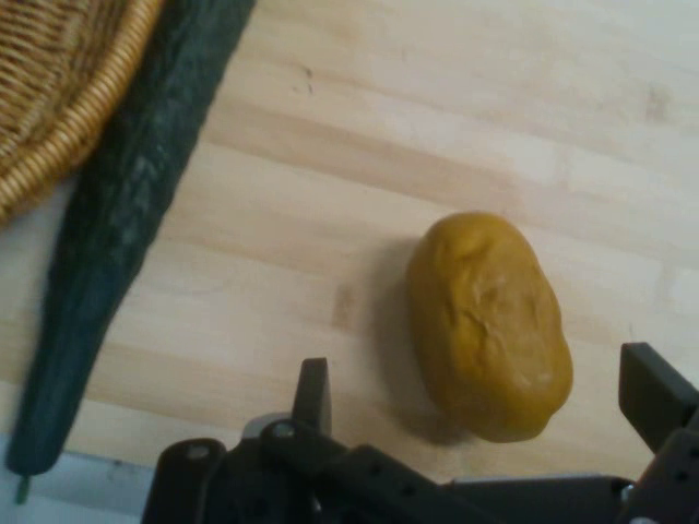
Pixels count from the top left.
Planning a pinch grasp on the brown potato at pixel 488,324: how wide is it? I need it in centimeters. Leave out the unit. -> 5.8
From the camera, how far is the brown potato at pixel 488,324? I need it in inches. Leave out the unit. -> 9.6
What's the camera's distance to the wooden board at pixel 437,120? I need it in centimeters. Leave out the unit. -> 32.1
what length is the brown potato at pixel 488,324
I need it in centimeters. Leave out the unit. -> 9.0
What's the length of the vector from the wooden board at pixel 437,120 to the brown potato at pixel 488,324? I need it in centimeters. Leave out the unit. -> 12.0
